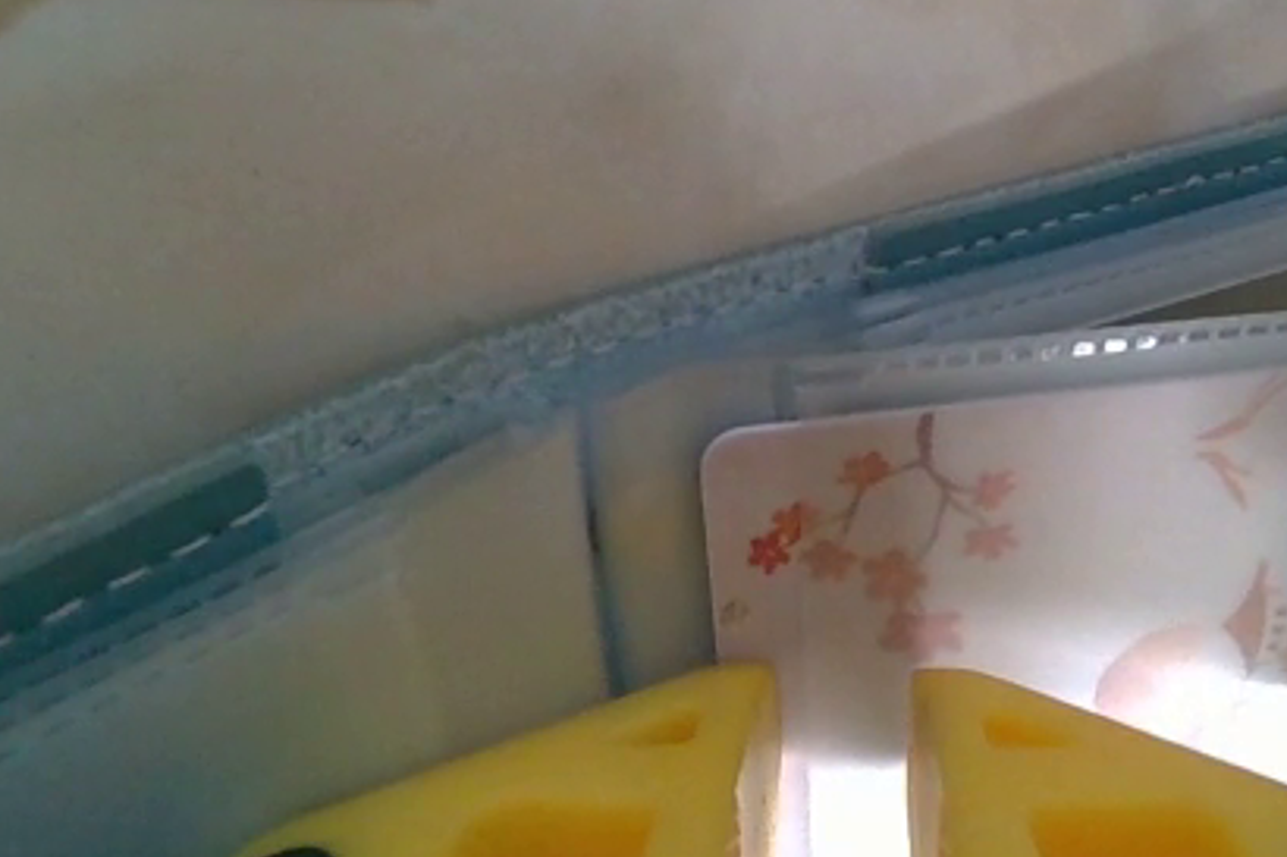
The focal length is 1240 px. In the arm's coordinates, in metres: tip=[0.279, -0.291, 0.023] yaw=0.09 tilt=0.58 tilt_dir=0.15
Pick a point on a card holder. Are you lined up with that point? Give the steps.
Card holder: at (444, 560)
Where the gripper would land: (840, 725)
Offset right in the picture ≈ -0.025 m
Offset up in the picture ≈ 0.022 m
Picture right, in the arm's axes = (cos(yaw), sin(yaw)) = (cos(0.09), sin(0.09)) = (0.996, 0.090)
Picture up, in the arm's axes = (-sin(yaw), cos(yaw)) = (-0.090, 0.996)
Move = offset right × picture right + offset up × picture up = -0.025 × (0.996, 0.090) + 0.022 × (-0.090, 0.996) = (-0.027, 0.020) m
Target = tip + move = (0.279, -0.291) + (-0.027, 0.020) = (0.252, -0.271) m
Distance to move = √((-0.027)² + 0.020²) = 0.034 m
Lined up (within 0.02 m)? 0.034 ≥ 0.02, so no
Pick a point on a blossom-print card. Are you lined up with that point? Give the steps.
Blossom-print card: at (1147, 554)
Where the gripper would land: (840, 725)
Offset right in the picture ≈ 0.021 m
Offset up in the picture ≈ 0.013 m
Picture right, in the arm's axes = (cos(yaw), sin(yaw)) = (cos(0.09), sin(0.09)) = (0.996, 0.090)
Picture up, in the arm's axes = (-sin(yaw), cos(yaw)) = (-0.090, 0.996)
Move = offset right × picture right + offset up × picture up = 0.021 × (0.996, 0.090) + 0.013 × (-0.090, 0.996) = (0.020, 0.015) m
Target = tip + move = (0.279, -0.291) + (0.020, 0.015) = (0.299, -0.276) m
Distance to move = √(0.020² + 0.015²) = 0.025 m
Lined up (within 0.02 m)? 0.025 ≥ 0.02, so no
